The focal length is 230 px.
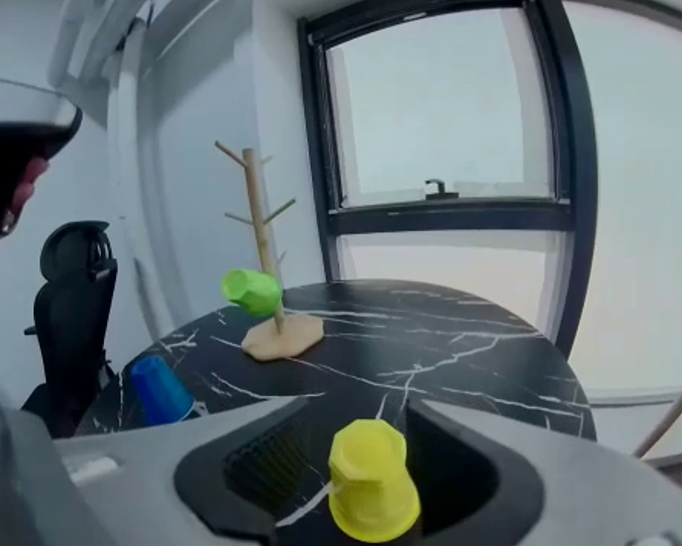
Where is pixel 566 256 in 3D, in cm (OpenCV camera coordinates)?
(73.6, -6.3, 55.8)

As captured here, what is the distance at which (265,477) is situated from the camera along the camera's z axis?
0.223 ft

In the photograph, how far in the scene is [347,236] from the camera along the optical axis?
983 mm

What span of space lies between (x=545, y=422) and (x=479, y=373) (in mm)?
103

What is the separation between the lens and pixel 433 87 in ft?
2.19

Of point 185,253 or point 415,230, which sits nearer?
point 415,230

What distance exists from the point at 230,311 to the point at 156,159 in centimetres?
102.1

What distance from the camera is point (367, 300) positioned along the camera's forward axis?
1.833 feet

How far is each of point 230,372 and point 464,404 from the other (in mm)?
339

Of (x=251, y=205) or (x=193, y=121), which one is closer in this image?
(x=251, y=205)

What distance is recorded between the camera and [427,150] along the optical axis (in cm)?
76.1

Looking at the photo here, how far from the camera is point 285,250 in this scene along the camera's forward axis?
753mm

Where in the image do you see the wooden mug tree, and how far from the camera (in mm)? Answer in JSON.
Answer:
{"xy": [260, 236], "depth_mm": 378}

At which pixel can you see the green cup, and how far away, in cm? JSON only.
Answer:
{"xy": [253, 292], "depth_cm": 31.4}

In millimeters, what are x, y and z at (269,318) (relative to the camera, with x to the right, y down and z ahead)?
(-170, 108, 532)

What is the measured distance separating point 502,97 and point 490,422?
38.25 inches

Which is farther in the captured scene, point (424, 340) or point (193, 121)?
point (193, 121)

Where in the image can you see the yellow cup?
(372, 479)

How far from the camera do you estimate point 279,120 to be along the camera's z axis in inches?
27.16

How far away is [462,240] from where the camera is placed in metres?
0.77
